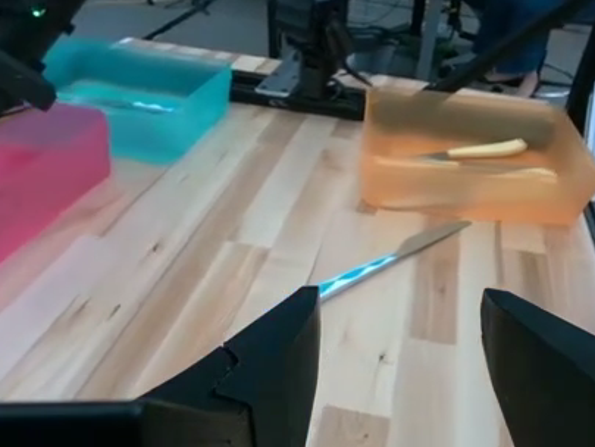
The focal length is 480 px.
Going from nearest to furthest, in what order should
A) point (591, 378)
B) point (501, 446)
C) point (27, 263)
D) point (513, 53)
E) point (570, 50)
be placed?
point (591, 378)
point (501, 446)
point (27, 263)
point (513, 53)
point (570, 50)

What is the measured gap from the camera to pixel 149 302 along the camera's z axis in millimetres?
407

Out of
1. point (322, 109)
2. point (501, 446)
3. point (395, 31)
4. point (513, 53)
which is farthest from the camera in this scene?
point (395, 31)

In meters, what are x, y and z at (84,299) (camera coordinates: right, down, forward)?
(-0.172, 0.062, 0.411)

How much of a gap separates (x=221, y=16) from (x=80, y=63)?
3.40m

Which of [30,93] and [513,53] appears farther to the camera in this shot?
[513,53]

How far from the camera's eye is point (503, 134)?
610mm

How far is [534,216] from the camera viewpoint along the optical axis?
0.48 metres

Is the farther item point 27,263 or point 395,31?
point 395,31

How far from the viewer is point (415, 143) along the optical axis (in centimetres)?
62.6

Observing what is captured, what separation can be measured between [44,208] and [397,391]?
36.3 cm

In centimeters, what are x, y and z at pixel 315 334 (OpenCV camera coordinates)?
(0.4, 2.2, 9.6)

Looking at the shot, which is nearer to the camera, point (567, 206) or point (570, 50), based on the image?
point (567, 206)

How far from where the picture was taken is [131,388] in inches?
13.55

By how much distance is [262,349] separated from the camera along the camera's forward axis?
0.246ft

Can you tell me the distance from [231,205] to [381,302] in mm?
198

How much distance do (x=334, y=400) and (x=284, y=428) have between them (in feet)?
0.91

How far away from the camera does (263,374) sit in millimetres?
67

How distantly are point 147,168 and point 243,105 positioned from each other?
7.81 inches

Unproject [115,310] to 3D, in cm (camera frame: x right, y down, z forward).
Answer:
(-14.4, 7.0, 40.0)

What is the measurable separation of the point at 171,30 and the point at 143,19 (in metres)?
0.32

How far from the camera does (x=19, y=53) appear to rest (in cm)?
40.5

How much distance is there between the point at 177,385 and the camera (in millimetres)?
65
